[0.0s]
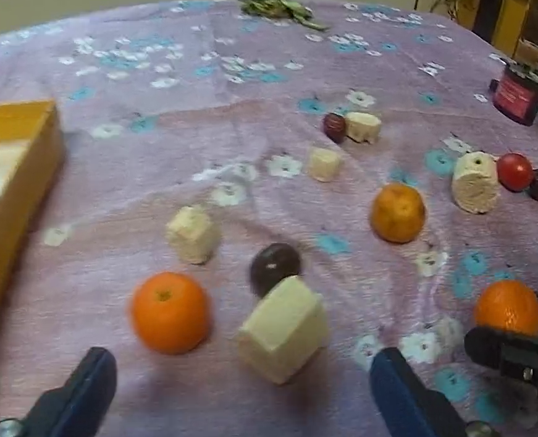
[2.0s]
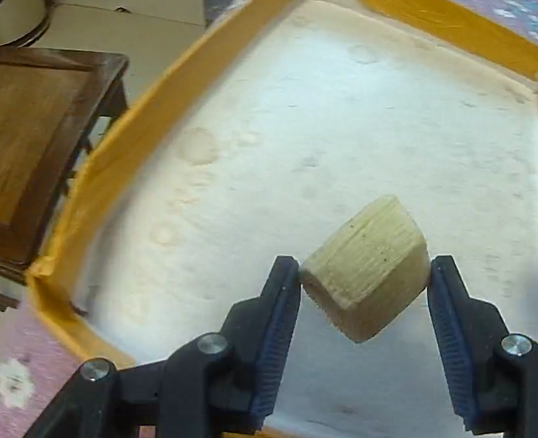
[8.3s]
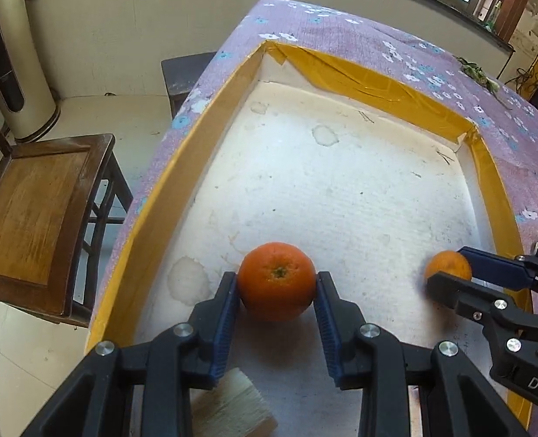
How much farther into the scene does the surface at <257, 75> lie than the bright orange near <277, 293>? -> 4.2in
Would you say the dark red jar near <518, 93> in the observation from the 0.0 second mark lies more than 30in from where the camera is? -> no
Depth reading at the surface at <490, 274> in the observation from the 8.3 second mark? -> 4.8in
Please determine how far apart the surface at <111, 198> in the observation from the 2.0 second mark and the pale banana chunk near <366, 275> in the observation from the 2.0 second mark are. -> 4.6in
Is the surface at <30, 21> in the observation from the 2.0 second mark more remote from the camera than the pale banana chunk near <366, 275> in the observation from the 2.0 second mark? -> yes
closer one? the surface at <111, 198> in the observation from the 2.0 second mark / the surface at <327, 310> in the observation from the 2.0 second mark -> the surface at <327, 310> in the observation from the 2.0 second mark
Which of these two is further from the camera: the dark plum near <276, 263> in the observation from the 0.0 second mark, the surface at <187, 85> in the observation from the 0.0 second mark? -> the surface at <187, 85> in the observation from the 0.0 second mark
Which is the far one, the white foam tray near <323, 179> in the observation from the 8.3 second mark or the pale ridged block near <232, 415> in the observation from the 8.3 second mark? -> the white foam tray
